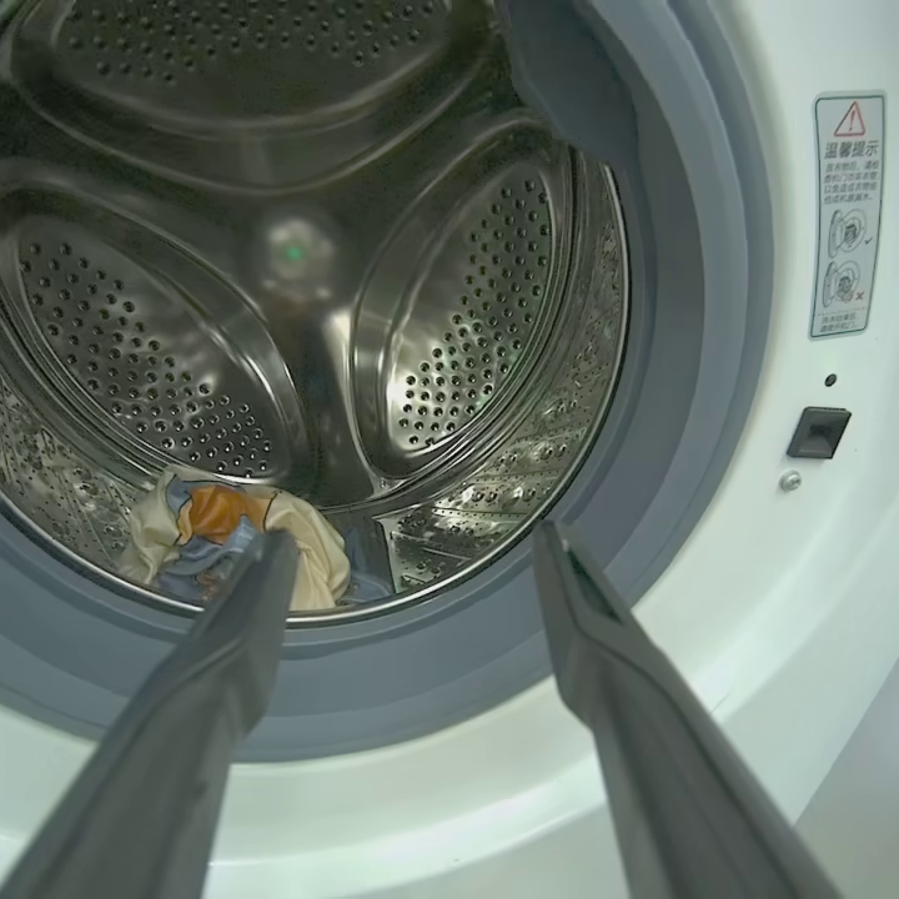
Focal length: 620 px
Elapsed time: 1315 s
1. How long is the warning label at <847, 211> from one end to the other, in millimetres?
74 millimeters.
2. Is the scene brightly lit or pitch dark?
Brightly lit
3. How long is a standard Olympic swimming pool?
A standard Olympic swimming pool is 50 metres long.
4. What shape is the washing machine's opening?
The opening is round.
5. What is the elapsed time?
1315 s
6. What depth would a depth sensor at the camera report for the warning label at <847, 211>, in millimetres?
188 millimeters.
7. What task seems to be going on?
Unloading or loading laundry
